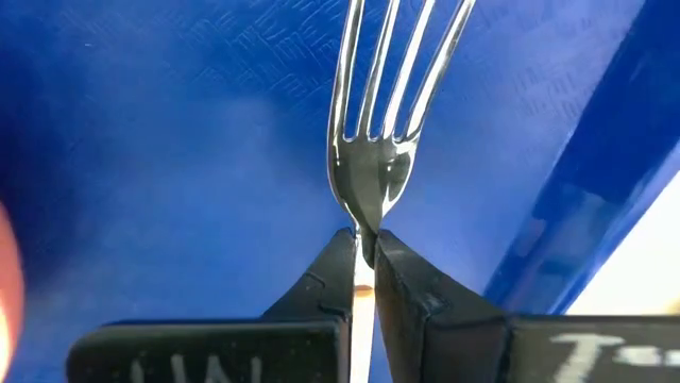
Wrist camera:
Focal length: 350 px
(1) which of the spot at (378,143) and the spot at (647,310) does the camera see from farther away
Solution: the spot at (647,310)
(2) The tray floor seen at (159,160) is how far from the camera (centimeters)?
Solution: roughly 11.5 centimetres
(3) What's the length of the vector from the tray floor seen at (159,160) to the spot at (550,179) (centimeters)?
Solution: roughly 13.8 centimetres
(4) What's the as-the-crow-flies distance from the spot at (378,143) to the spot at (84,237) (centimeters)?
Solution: roughly 12.1 centimetres
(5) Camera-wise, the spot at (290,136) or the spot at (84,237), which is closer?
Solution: the spot at (290,136)
